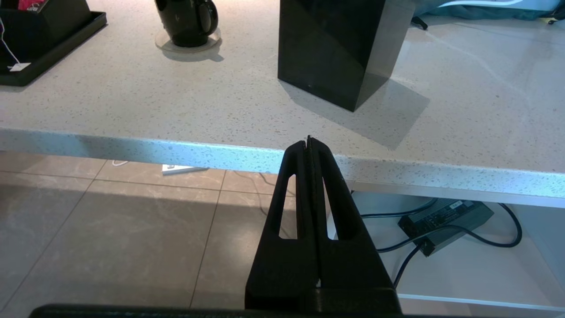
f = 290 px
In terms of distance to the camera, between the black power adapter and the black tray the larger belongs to the black power adapter.
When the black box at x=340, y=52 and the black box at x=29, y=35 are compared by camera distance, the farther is the black box at x=29, y=35.
